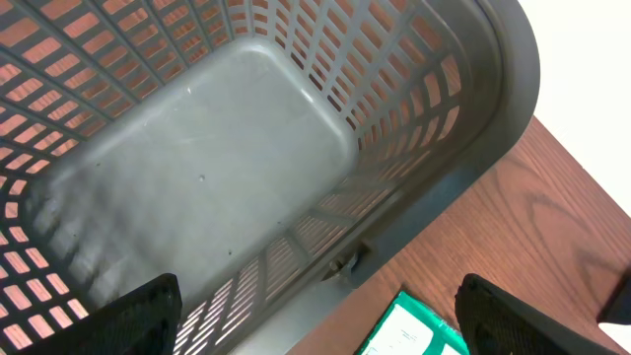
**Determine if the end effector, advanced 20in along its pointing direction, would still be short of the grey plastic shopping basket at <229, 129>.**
no

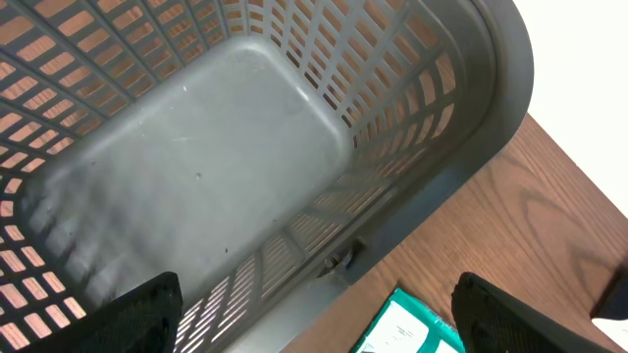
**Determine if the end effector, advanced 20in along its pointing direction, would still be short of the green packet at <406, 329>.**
no

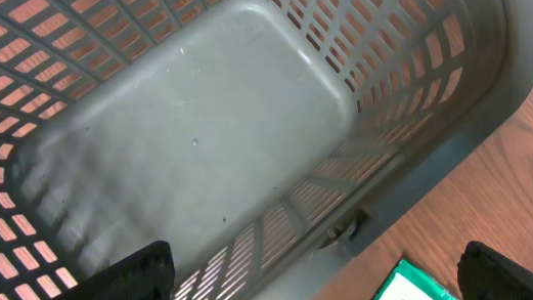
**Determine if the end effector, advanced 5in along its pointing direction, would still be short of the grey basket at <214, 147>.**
yes

